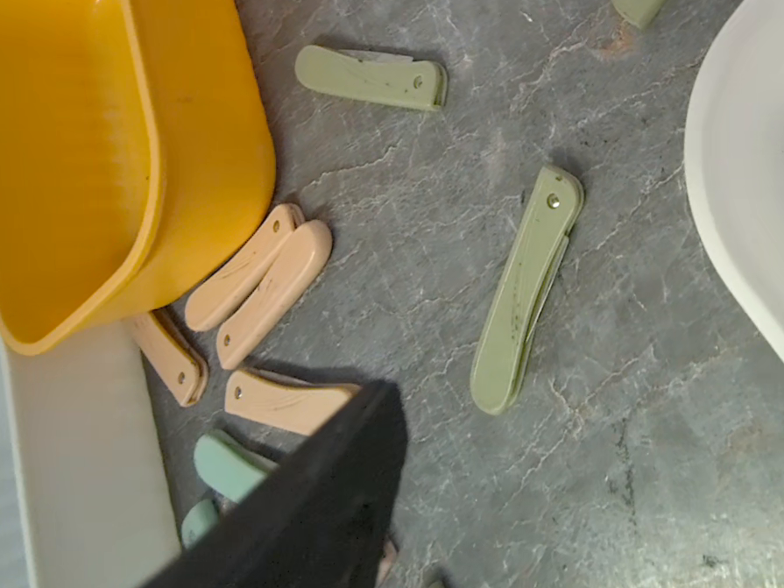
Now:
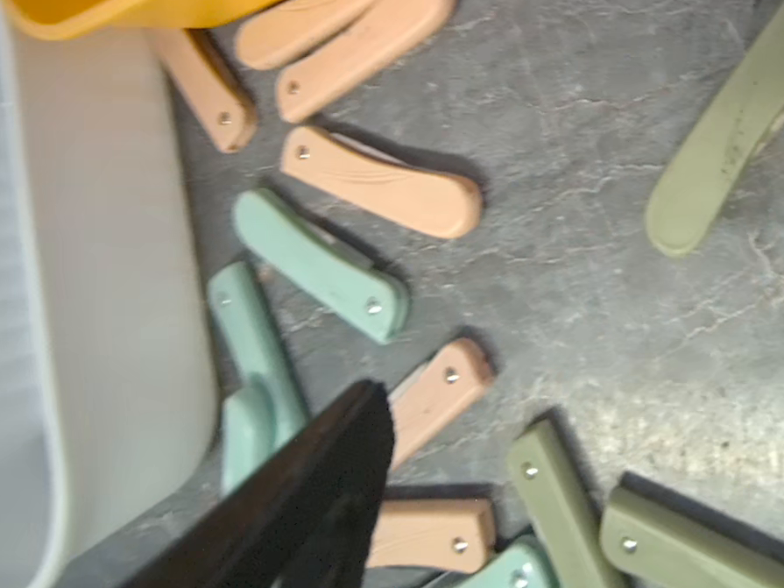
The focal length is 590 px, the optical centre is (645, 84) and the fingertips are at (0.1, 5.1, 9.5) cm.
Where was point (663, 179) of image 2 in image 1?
[478, 353]
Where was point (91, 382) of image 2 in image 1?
out of view
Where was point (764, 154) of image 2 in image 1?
[545, 315]
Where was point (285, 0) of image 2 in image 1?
[216, 270]
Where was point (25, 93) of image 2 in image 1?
[20, 403]
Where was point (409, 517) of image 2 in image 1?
out of view
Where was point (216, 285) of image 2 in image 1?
[186, 525]
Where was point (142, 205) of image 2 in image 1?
[120, 471]
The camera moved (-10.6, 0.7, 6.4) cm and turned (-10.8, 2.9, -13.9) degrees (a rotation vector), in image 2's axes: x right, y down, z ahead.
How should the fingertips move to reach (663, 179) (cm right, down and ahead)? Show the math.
In image 1: (478, 353)
Lens distortion: small
With the camera's turn undone = (478, 353) rotated by (10.8, -2.9, 13.9) degrees = (411, 184)
Parallax in x = 411 - 663 = -252 px
Pixels from centre = 411 - 645 = -234 px
Depth = (focal length · move right - pixels from centre · move ahead) / parallax = (590 · (-10.6) - (-234) · 6.4) / (-252) = (-6254 - (-1497.6)) / (-252) = -4756.4 / (-252) = 18.9 cm
Right of the camera ≈ 0.6 cm
Down from the camera ≈ 2.8 cm
Offset = (right, down, depth) - fingertips = (0.6, 2.8, 18.9) - (0.1, 5.1, 9.5) = (0.5, -2.3, 9.4) cm
Between the fingers? no
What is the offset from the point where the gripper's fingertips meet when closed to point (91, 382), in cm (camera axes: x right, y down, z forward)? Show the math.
In image 1: out of view, so can't triangulate
Estimated depth ≈ 21.8 cm
Right of the camera ≈ -20.6 cm
Down from the camera ≈ 10.3 cm
Offset = (right, down, depth) - fingertips = (-20.6, 10.3, 21.8) - (0.1, 5.1, 9.5) = (-20.7, 5.2, 12.3) cm
Between the fingers? no
